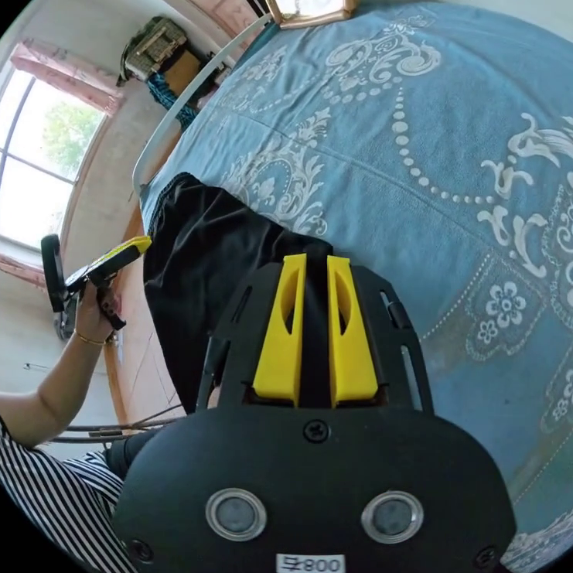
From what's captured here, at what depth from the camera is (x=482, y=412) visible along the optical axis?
12.4cm

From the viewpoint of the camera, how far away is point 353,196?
234 mm

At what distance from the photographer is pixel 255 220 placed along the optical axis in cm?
29.8

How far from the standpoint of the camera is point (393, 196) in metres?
0.20

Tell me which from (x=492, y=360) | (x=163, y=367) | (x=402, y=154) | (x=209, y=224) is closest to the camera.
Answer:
(x=492, y=360)

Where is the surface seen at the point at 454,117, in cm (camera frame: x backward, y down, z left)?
(-15.7, -20.2, -19.8)

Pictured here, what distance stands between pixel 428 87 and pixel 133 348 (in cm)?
319.7

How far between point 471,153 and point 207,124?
720 mm

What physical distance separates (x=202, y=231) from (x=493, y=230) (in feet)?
1.30

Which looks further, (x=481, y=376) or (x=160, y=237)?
(x=160, y=237)

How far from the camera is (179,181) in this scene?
435 millimetres

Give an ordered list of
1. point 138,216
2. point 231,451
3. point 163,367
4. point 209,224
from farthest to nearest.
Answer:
point 138,216, point 163,367, point 209,224, point 231,451

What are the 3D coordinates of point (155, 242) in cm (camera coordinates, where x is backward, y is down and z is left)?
(-45.1, -9.3, 30.5)

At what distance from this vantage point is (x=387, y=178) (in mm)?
210

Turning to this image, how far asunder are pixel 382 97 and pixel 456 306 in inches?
11.97

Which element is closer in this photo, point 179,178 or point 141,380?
point 179,178

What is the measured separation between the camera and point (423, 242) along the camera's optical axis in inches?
7.12

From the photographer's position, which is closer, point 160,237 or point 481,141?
point 481,141

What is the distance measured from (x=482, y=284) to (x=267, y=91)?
1.930ft

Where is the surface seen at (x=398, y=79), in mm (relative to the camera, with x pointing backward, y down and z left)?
(-203, -316, -162)

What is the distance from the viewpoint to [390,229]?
203 millimetres

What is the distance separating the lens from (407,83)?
0.639ft

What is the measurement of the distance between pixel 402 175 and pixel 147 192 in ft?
2.91
